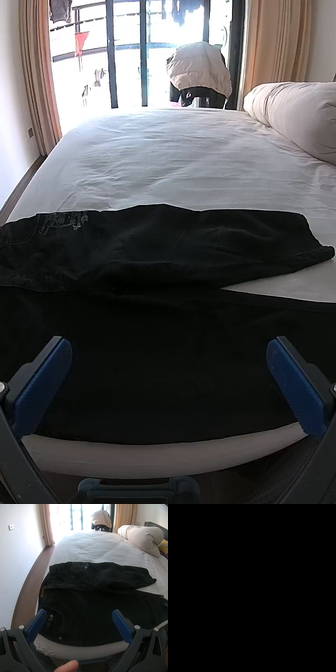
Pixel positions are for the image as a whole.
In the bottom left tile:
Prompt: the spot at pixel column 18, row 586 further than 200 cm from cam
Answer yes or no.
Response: No.

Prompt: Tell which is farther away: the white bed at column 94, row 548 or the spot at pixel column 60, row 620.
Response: white bed at column 94, row 548

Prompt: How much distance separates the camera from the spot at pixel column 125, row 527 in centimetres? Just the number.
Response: 118.1

